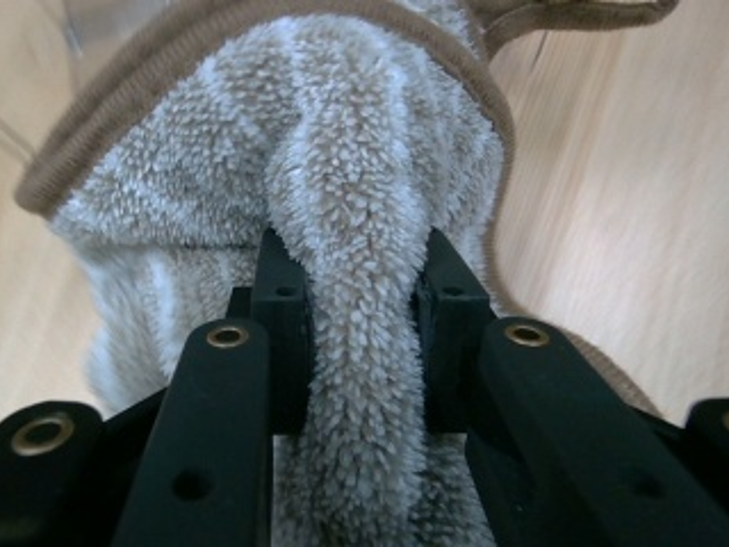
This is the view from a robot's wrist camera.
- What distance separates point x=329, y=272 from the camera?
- 3.4 in
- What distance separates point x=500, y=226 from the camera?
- 5.5 in
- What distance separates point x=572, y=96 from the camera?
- 6.1 in
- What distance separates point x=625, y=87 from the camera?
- 6.1 in
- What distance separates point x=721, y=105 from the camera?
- 5.9 in
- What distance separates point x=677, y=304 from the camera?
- 5.2 in
